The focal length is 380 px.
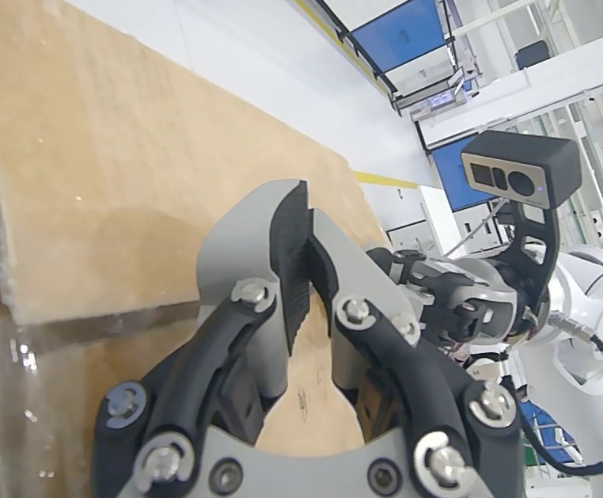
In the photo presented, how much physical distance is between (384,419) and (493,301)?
18.6 cm

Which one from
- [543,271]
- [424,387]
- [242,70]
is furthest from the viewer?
[242,70]

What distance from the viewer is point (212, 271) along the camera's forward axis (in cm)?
10.3

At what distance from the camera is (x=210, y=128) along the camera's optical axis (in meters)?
0.19

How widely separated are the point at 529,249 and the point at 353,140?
3.22 meters

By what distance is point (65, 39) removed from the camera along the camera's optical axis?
123mm

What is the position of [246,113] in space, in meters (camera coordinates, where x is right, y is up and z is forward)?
(-0.034, 0.083, 0.225)

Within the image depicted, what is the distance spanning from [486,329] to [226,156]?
0.19 metres

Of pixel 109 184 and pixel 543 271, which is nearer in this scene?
pixel 109 184

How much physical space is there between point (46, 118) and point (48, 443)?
0.295 feet

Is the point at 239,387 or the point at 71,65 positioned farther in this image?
the point at 71,65

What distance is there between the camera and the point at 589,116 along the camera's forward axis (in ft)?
20.01

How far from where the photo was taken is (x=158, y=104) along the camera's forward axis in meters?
0.16

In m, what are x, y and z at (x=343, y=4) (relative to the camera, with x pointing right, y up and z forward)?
(0.383, 2.259, 3.260)

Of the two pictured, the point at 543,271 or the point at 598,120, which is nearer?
the point at 543,271

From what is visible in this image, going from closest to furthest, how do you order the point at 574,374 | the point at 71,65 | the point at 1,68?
the point at 1,68 < the point at 71,65 < the point at 574,374

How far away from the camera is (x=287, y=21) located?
2.59 metres

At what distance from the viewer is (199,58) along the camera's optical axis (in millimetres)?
1538

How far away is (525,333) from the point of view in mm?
265

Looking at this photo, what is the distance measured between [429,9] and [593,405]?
4.37 metres

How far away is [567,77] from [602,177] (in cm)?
184.5

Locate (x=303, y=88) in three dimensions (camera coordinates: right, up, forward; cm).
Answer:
(1.6, 112.5, 255.3)

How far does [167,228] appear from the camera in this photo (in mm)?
140
